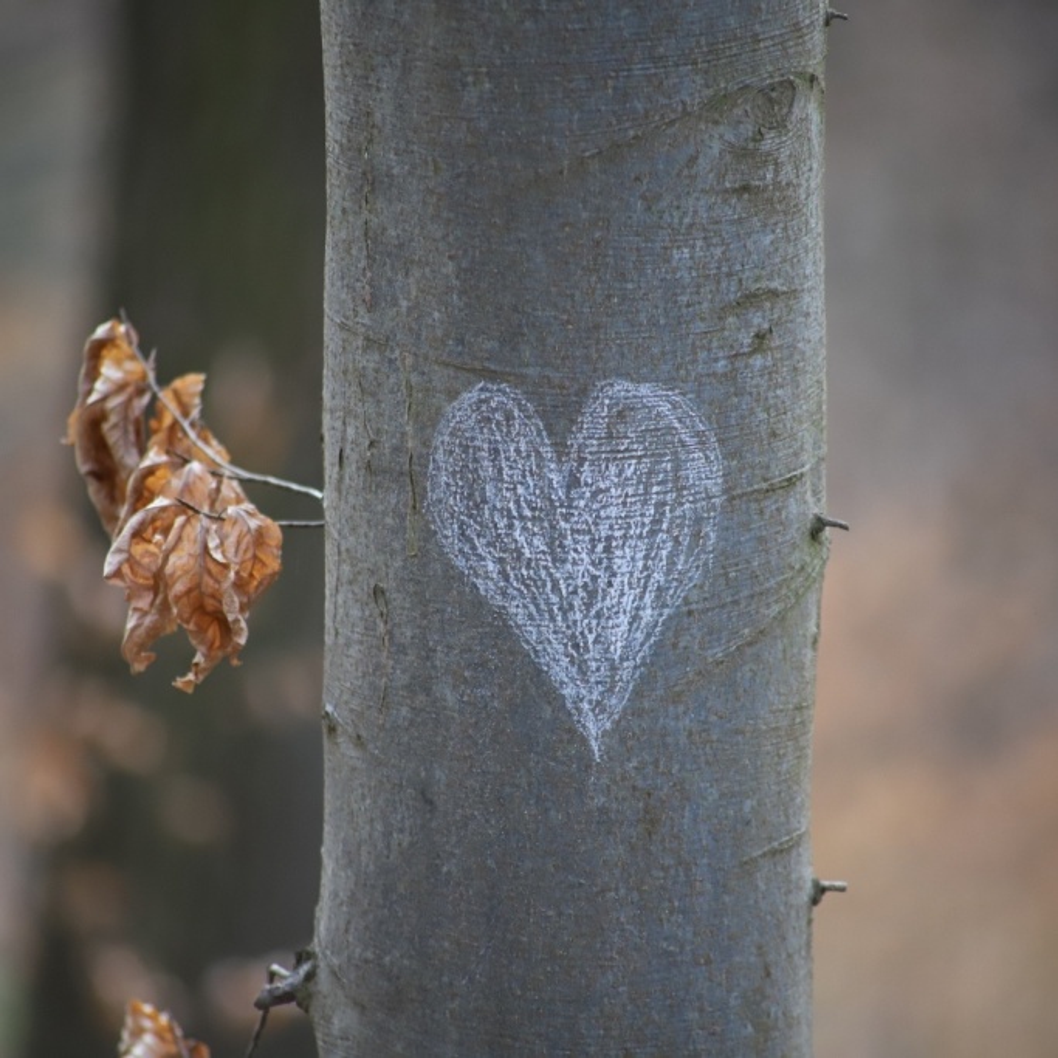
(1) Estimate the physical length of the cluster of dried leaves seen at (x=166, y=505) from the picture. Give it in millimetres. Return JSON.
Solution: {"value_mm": 124}
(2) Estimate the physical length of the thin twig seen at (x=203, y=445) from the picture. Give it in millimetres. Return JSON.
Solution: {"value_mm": 96}
